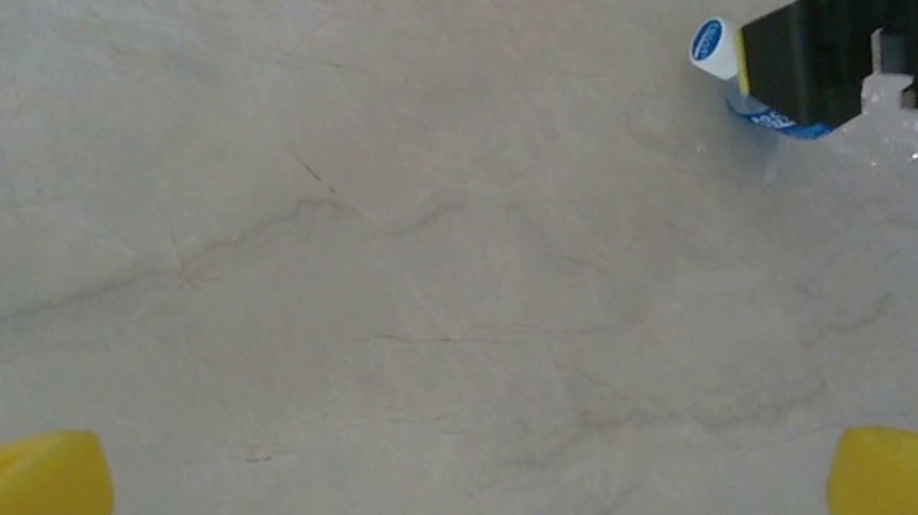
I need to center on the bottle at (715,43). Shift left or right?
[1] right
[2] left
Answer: 1
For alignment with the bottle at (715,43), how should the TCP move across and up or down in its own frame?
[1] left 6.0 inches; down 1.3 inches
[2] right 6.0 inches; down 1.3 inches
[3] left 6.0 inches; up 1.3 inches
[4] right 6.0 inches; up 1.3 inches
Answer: 2
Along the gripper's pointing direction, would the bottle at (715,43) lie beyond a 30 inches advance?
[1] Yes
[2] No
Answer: 2
